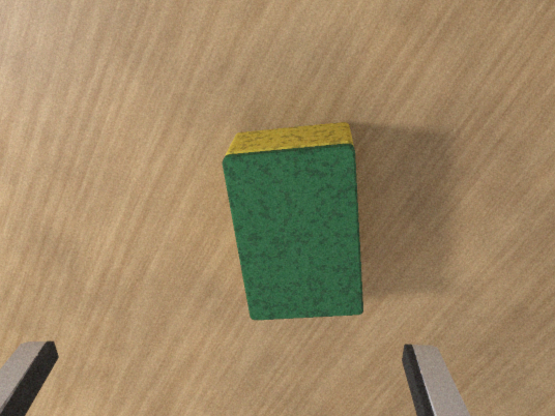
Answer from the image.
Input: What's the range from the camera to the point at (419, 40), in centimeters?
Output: 21.7 cm, roughly.
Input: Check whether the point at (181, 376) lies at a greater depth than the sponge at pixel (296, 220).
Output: yes
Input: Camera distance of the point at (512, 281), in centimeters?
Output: Looks like 26.7 cm.
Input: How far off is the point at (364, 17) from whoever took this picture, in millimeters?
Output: Depth: 214 mm.
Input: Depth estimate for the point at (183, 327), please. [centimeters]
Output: Estimated at 29.8 cm.
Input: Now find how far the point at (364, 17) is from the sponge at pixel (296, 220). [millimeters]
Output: Estimated: 95 mm.
